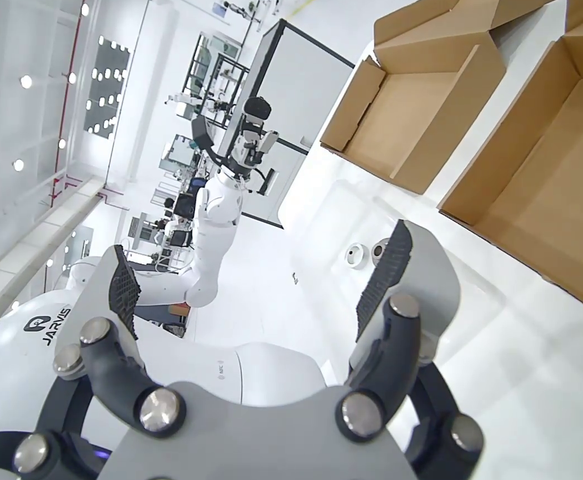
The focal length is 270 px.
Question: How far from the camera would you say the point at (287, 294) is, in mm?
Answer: Around 2303 mm

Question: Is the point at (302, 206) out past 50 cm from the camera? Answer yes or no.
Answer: Yes

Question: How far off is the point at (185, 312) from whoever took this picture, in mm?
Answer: Around 5338 mm

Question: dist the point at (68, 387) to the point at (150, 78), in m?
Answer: Around 6.653 m

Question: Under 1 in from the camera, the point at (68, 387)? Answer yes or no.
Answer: No

